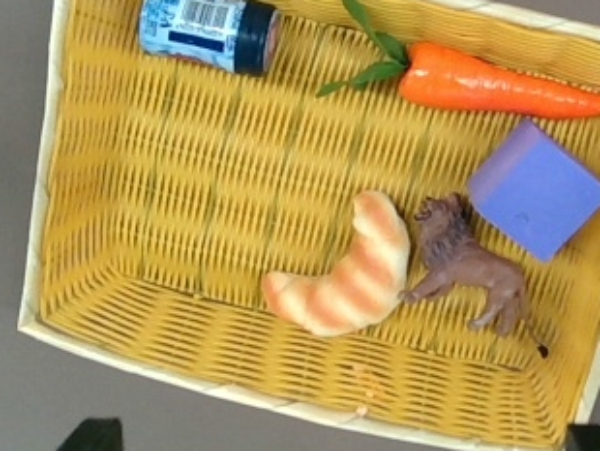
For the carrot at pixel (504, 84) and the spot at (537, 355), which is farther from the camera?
The spot at (537, 355)
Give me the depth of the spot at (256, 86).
Around 51.4 centimeters
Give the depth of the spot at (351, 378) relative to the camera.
Around 53.4 centimeters
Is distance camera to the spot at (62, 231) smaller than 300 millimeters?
No
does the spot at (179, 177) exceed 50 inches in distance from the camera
No
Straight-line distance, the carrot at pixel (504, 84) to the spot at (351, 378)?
Around 22.9 centimeters
